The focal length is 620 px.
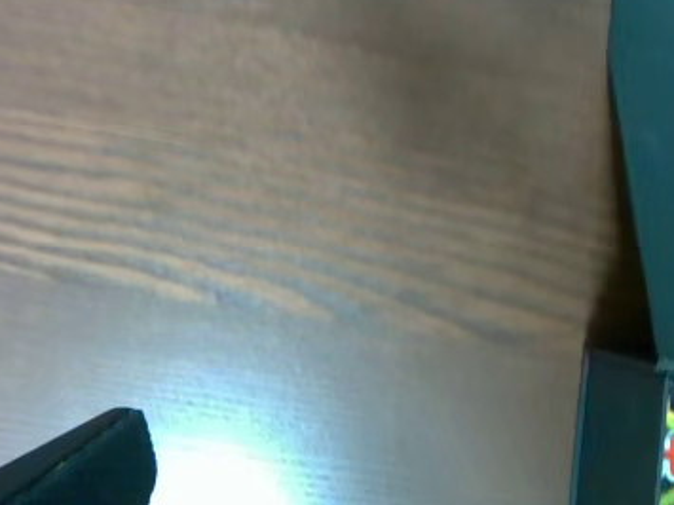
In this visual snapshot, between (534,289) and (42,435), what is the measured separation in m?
0.255

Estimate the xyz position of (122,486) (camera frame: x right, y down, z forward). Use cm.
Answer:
(-3.0, 3.4, 9.6)

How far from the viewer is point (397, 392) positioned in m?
0.321

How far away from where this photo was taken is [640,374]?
26.1 cm

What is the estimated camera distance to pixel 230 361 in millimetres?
323

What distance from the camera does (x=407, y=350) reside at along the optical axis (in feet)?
1.054

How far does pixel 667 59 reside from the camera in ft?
1.058

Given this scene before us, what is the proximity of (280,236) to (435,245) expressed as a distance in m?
0.081

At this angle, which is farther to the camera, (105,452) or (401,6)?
(401,6)

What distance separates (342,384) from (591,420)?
130mm

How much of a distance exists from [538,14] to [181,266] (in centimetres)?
23.4

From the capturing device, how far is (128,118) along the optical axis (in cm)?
32.7

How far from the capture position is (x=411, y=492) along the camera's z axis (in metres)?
0.319

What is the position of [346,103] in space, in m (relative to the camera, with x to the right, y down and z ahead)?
(0.006, -0.079, 0.326)

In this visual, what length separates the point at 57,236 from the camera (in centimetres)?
32.6

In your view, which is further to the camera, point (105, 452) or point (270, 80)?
point (270, 80)

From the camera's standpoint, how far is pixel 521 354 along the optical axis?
1.050 feet

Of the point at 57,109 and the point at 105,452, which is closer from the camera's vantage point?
the point at 105,452

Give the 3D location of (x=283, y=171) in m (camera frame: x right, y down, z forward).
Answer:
(-0.026, -0.042, 0.325)

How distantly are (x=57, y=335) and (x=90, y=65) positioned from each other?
0.135 meters

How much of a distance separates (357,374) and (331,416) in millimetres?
25
